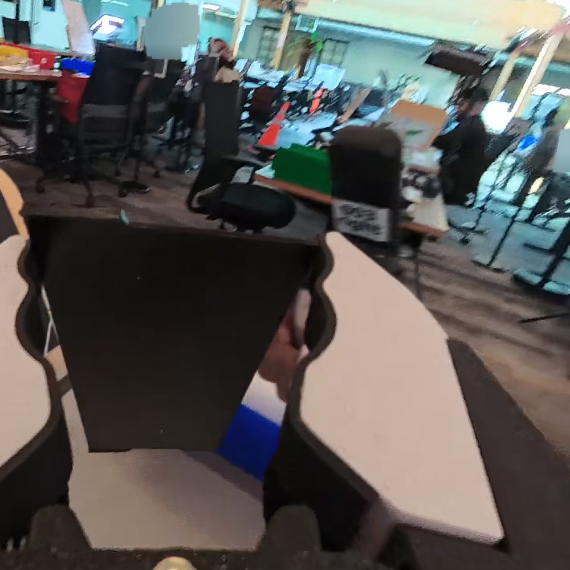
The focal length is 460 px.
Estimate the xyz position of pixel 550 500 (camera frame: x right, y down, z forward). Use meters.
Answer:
(0.033, 0.028, 0.072)

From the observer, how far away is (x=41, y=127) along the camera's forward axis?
10.218 ft

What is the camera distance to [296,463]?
7.5cm

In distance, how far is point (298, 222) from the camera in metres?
3.83

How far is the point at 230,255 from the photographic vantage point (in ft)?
0.42

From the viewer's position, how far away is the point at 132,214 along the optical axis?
304.6cm

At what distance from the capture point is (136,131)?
140.01 inches

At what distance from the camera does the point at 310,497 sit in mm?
76

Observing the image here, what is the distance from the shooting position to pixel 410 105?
2.69 metres

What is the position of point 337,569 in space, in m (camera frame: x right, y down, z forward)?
(0.004, 0.031, 0.054)

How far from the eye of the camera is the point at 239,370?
0.17m
